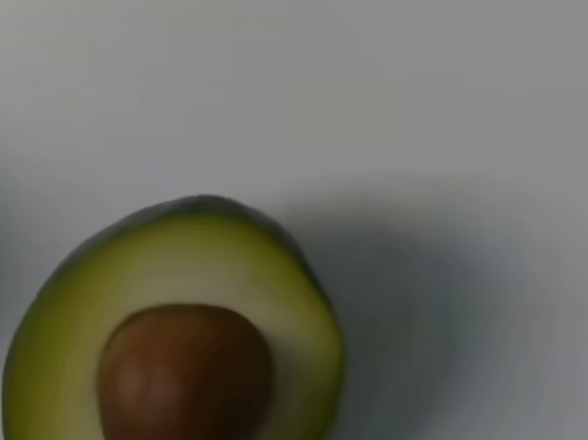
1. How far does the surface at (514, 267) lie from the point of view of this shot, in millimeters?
261 millimeters
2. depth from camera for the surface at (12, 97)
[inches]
10.5 inches
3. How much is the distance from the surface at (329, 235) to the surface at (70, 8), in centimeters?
8.0 centimeters
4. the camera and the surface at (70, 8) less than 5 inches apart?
No
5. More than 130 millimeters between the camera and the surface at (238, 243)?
Yes
